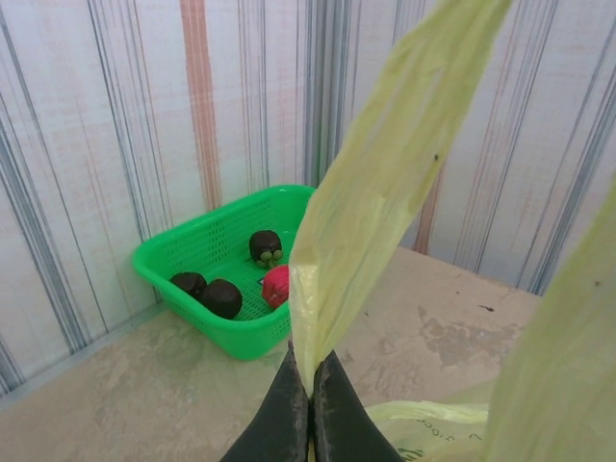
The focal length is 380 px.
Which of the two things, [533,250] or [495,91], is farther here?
[533,250]

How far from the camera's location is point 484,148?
64.9 cm

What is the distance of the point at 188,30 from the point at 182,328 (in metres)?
0.423

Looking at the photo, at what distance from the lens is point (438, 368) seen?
1.604 feet

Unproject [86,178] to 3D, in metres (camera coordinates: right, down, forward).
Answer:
(-0.276, -0.063, 0.471)

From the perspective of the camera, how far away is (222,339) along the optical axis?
1.543ft

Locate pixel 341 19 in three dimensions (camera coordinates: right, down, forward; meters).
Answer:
(0.071, -0.400, 0.713)

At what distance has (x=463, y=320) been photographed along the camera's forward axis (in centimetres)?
56.7

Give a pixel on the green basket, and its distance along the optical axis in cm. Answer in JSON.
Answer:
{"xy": [192, 255], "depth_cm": 62.2}

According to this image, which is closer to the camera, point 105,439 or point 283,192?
point 105,439

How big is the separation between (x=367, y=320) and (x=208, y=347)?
0.763ft

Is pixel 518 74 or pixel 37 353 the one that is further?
pixel 518 74

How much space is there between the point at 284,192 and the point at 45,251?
0.417 meters

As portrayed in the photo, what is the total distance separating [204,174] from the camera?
62.3 centimetres

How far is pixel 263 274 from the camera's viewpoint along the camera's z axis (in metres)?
0.652

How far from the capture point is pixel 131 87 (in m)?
0.483

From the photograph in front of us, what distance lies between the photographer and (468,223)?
2.342ft

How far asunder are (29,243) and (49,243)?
2.2 cm
